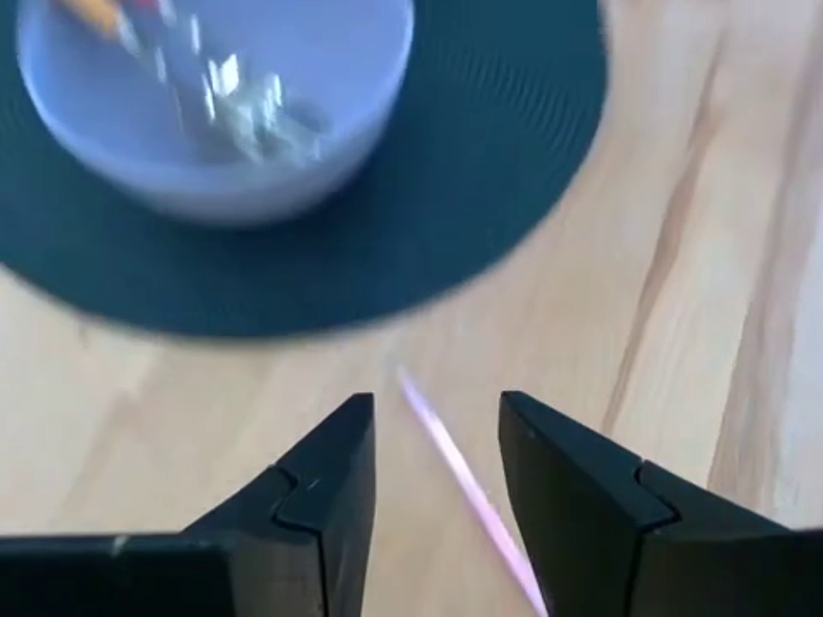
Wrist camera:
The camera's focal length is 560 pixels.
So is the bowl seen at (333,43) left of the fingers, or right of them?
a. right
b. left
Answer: b
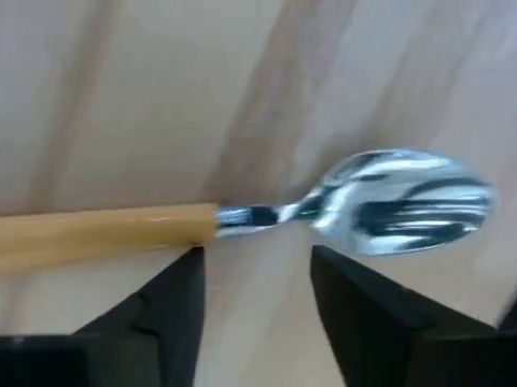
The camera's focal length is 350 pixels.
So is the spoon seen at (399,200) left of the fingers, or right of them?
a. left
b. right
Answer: b
